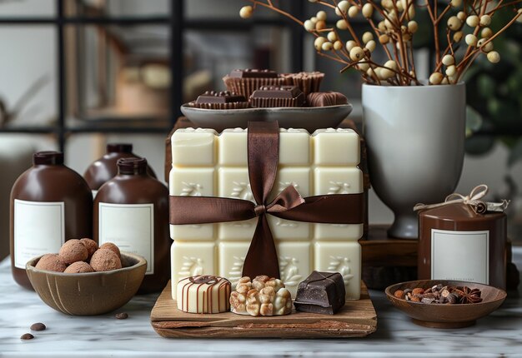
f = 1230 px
(1) Looking at this picture, how long is the wooden tray?
Solution: ~176 mm
(2) Sanity check: how long is the white ceramic vase really?
Solution: ~134 mm
(3) Which item takes up more length in the real world, the ceramic bowl @ (269, 115) or the brown jar with lid @ (47, 211)?
Solution: the ceramic bowl
(4) What depth would a depth sensor at the camera report for the white ceramic vase?
Solution: ~1076 mm
(5) Determine whether the white ceramic vase is wider than 200 mm.
Solution: no
(6) how wide the white chocolate bar block is?
Solution: ~155 mm
(7) Set the gripper width for the ribbon bow @ (262, 208): how wide is it?
Solution: ~155 mm
(8) Would you mind estimating how wide the brown jar with lid @ (47, 211) is?
Solution: ~74 mm
